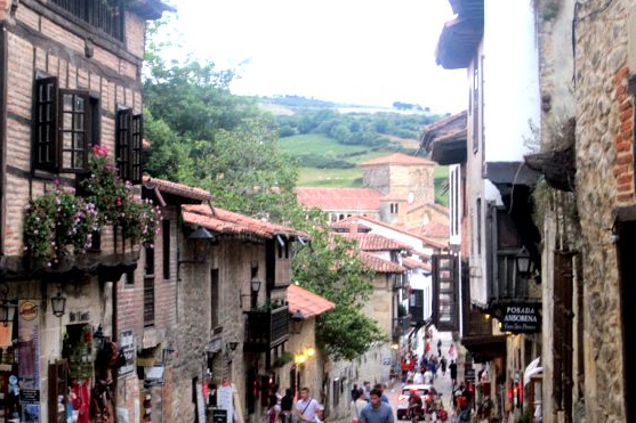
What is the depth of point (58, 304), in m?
17.609
